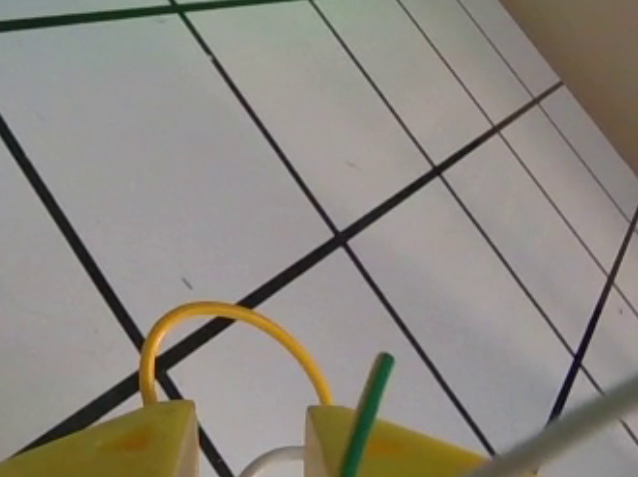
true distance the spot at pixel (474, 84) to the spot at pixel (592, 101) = 0.248 metres.
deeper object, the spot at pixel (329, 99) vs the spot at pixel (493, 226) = The spot at pixel (493, 226).
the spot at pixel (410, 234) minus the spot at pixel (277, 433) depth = 0.102 metres.
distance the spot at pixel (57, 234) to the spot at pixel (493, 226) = 0.232 metres.
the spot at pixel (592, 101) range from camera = 0.654 metres.
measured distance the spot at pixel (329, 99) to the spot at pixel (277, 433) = 0.156 metres.
